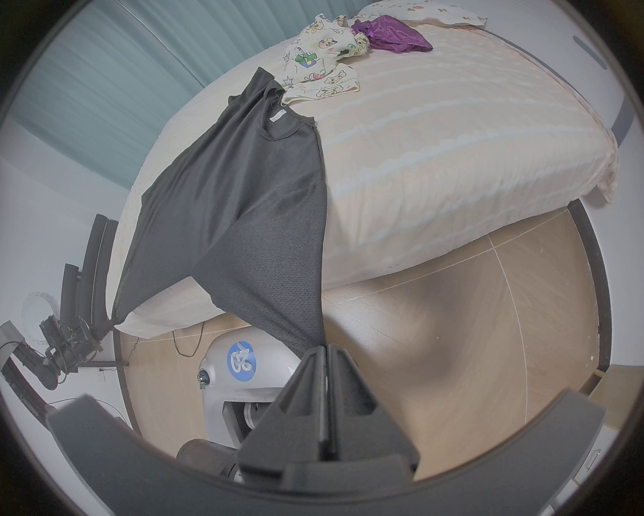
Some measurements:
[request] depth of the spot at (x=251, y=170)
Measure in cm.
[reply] Roughly 21.7 cm.
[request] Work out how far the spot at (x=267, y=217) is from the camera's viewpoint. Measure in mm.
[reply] About 175 mm from the camera.
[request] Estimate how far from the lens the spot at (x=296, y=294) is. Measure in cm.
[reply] I'd say 12.4 cm.
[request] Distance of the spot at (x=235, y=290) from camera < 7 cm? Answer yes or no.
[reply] No
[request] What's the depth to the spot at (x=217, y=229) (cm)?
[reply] The camera is 21.5 cm from the spot at (x=217, y=229).
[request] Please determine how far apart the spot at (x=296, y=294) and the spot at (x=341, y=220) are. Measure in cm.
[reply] I get 9.3 cm.
